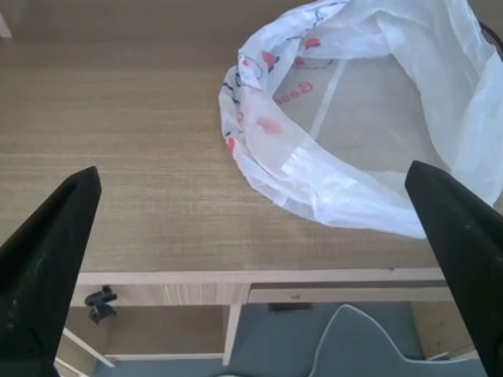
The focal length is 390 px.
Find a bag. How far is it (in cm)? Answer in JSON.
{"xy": [372, 103], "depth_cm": 45.0}
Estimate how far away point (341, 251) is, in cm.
35.6
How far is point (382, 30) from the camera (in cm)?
46.6
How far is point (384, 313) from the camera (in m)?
1.02
